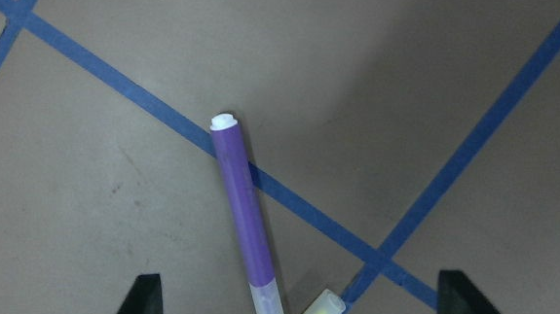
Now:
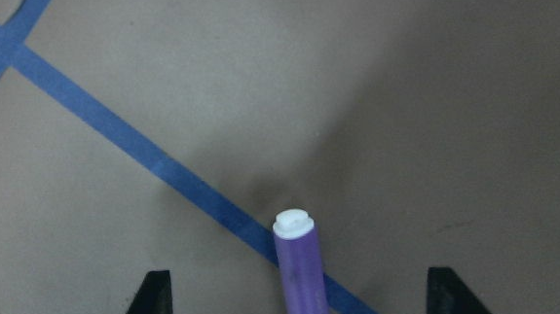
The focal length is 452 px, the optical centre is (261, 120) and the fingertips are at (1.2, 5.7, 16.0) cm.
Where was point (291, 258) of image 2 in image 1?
[223, 144]
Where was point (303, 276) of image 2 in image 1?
[232, 157]
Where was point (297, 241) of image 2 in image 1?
[225, 132]
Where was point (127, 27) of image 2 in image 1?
out of view
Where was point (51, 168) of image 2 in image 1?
[54, 98]
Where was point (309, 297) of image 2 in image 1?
[238, 172]
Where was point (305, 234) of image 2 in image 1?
[230, 127]
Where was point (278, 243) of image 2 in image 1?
[213, 135]
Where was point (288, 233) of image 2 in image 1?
[219, 127]
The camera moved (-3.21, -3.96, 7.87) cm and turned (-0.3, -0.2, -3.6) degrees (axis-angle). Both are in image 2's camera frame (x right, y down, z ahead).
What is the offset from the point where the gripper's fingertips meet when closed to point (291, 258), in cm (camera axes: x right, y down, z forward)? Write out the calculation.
In image 1: (223, 144)
Lens distortion: small
With the camera's turn undone = (223, 144) rotated by (0.3, 0.2, 3.6) degrees = (223, 139)
Shift in y = 139 − 258 = -119 px
Pixels from centre = 139 − 120 = 19 px
Depth = (focal length × move down − pixels from centre × move ahead) ÷ shift = (452 × (-3.96) − 19 × 7.87) ÷ (-119) = (-1789.92 − 149.53) ÷ (-119) = -1939.45 ÷ (-119) = 16.3 cm
Right of the camera = (x − centre x) × depth ÷ focal length = (291 − 261) × 16.3 ÷ 452 = 1.1 cm
Down from the camera = (y − centre y) × depth ÷ focal length = (258 − 120) × 16.3 ÷ 452 = 5.0 cm
Offset = (right, down, depth) − fingertips = (1.1, 5.0, 16.3) − (1.2, 5.7, 16.0) = (-0.1, -0.7, 0.3) cm
Between the fingers? yes
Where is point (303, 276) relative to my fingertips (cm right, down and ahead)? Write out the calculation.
In image 1: (232, 157)
Lens distortion: small
With the camera's turn undone = (232, 157) rotated by (0.3, 0.2, 3.6) degrees = (231, 153)
Shift in y = 153 − 276 = -123 px
Pixels from centre = 153 − 120 = 33 px
Depth = (focal length × move down − pixels from centre × move ahead) ÷ shift = (452 × (-3.96) − 33 × 7.87) ÷ (-123) = (-1789.92 − 259.71) ÷ (-123) = -2049.63 ÷ (-123) = 16.7 cm
Right of the camera = (x − centre x) × depth ÷ focal length = (303 − 261) × 16.7 ÷ 452 = 1.6 cm
Down from the camera = (y − centre y) × depth ÷ focal length = (276 − 120) × 16.7 ÷ 452 = 5.8 cm
Offset = (right, down, depth) − fingertips = (1.6, 5.8, 16.7) − (1.2, 5.7, 16.0) = (0.4, 0.1, 0.7) cm
Between the fingers? maybe
